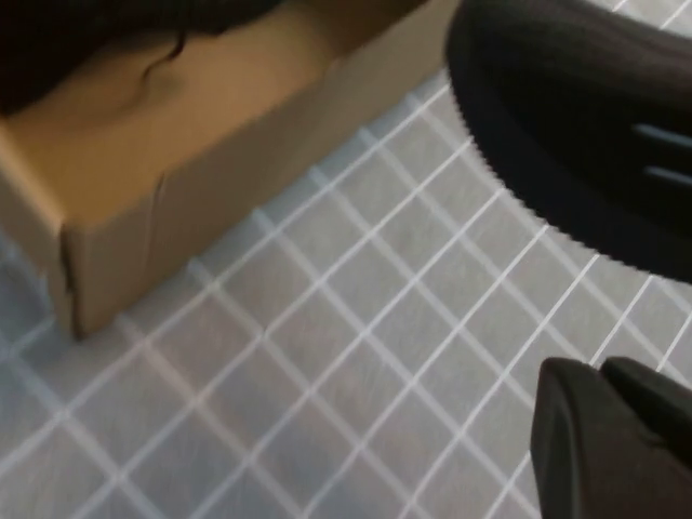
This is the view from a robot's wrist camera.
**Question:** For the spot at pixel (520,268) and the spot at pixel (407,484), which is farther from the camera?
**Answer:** The spot at pixel (520,268)

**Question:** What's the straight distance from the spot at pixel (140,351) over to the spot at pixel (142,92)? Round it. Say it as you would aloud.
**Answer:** Sixteen centimetres

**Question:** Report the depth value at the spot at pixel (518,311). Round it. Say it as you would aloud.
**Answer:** Forty-two centimetres

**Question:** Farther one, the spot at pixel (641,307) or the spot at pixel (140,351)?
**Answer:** The spot at pixel (641,307)

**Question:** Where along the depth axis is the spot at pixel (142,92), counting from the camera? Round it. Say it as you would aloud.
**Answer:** Thirty-nine centimetres

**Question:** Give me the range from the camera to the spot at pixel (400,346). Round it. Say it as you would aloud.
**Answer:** Thirty-eight centimetres

